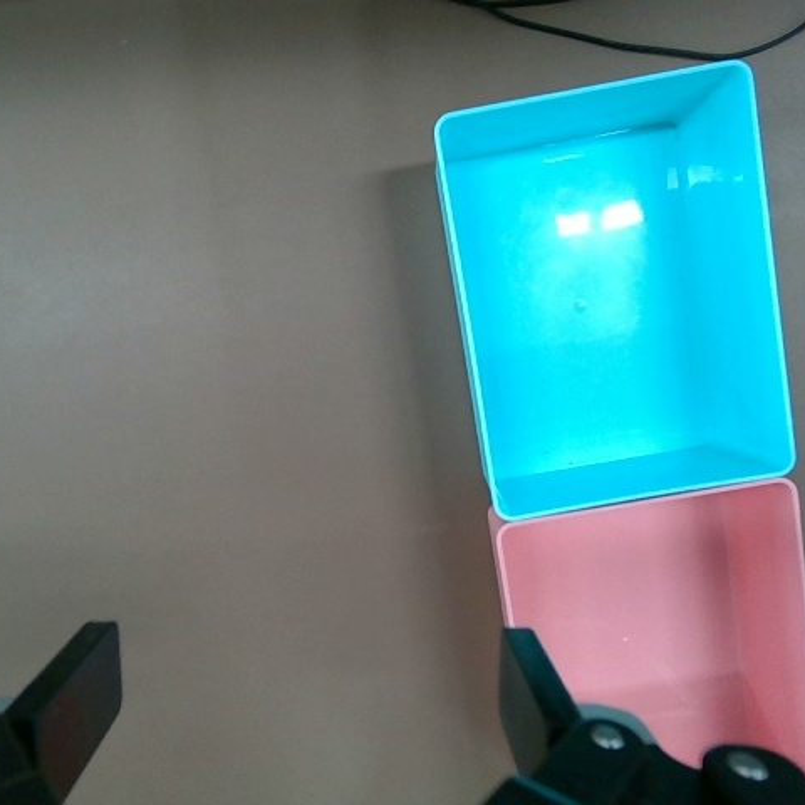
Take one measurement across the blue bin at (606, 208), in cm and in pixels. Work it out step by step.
Physical size ≈ 32.7 cm
Edges: (588, 88), (653, 495)
Size in the image = √((653 − 588)² + (495 − 88)²) = 412 px
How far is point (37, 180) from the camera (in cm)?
60.3
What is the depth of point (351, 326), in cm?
60.7
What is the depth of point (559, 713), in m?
0.114
